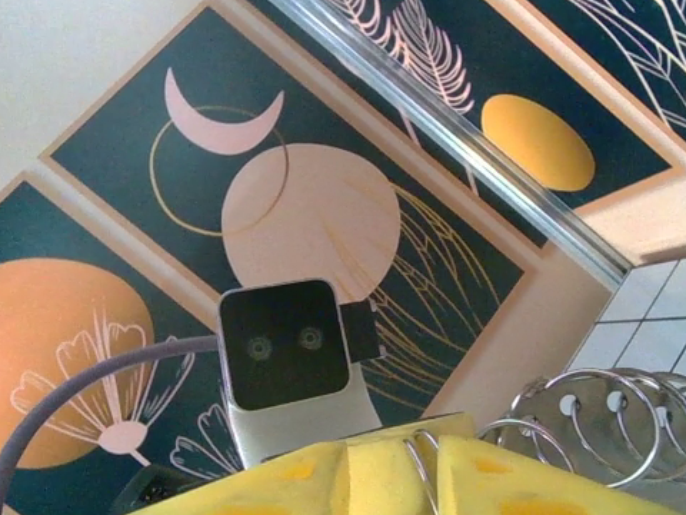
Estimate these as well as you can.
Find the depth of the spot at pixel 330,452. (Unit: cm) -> 8.3 cm or so.
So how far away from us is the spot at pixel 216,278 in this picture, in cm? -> Looks like 77.6 cm.
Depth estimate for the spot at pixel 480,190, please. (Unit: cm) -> Looks like 84.5 cm.
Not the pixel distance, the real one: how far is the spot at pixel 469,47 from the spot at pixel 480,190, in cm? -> Looks like 22.9 cm.
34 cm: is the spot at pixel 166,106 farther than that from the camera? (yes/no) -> yes
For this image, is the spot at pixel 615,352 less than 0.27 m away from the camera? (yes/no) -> no
